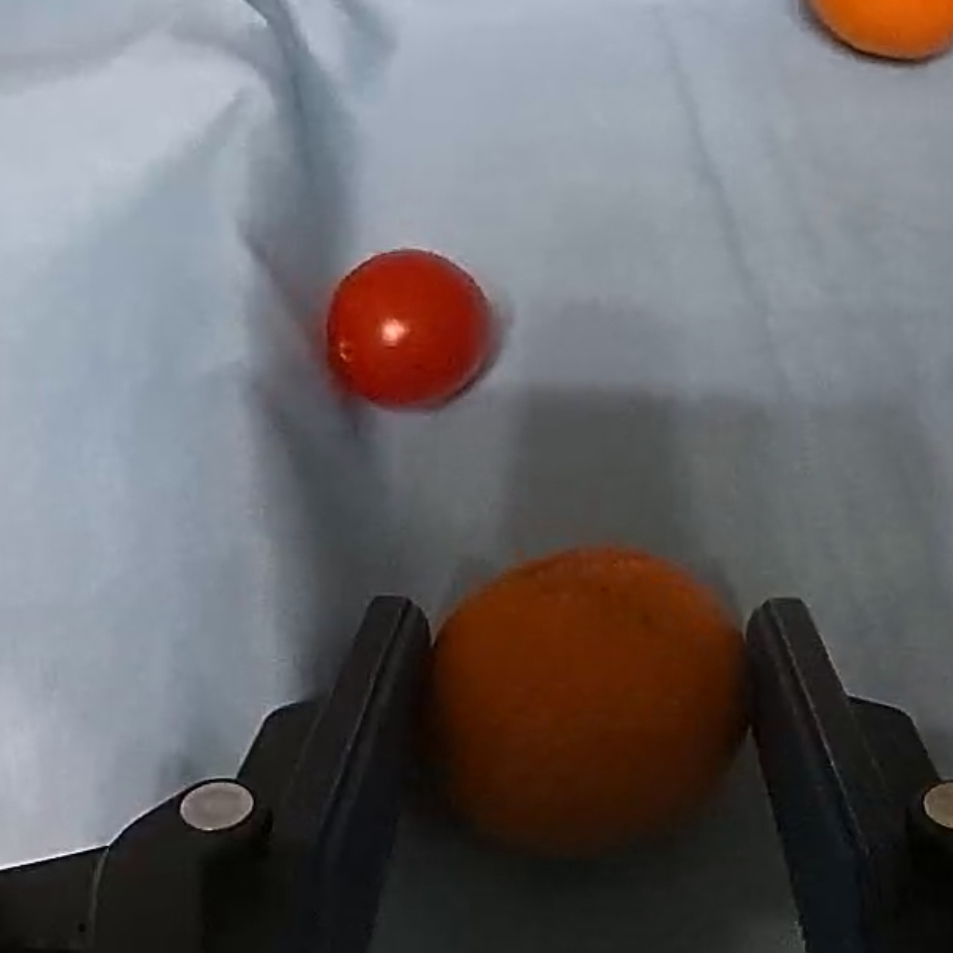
direction to move the red cherry tomato seen at column 411, row 330 to reach the orange round fruit seen at column 586, row 686, left or right: right
The red cherry tomato seen at column 411, row 330 is the target; the vertical direction the orange round fruit seen at column 586, row 686 needs to travel in the image is up.
depth from camera, the orange round fruit seen at column 586, row 686 vs the red cherry tomato seen at column 411, row 330: closer
